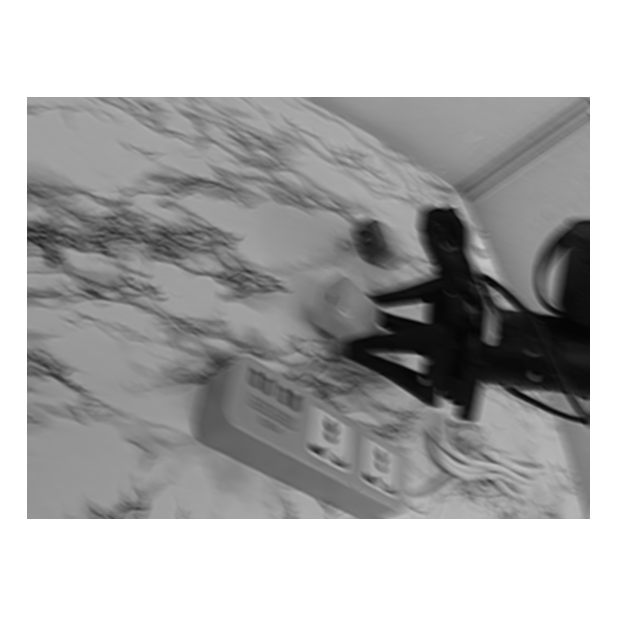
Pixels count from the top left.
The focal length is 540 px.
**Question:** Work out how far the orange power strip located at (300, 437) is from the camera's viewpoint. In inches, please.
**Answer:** 12.3 inches

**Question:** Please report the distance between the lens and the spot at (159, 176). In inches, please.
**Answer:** 15.4 inches

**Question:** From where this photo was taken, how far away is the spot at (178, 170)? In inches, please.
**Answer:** 16.2 inches

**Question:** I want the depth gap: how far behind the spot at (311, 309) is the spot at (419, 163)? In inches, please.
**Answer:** 16.5 inches

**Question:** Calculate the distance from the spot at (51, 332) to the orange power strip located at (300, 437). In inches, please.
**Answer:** 6.1 inches

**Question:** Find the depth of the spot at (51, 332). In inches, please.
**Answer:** 10.4 inches

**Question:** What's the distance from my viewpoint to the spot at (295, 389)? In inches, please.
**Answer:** 13.0 inches

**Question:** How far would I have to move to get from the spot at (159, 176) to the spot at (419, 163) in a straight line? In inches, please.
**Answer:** 22.4 inches

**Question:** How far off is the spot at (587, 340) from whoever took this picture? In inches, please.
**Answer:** 14.1 inches

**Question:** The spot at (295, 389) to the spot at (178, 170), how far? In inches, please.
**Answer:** 7.9 inches

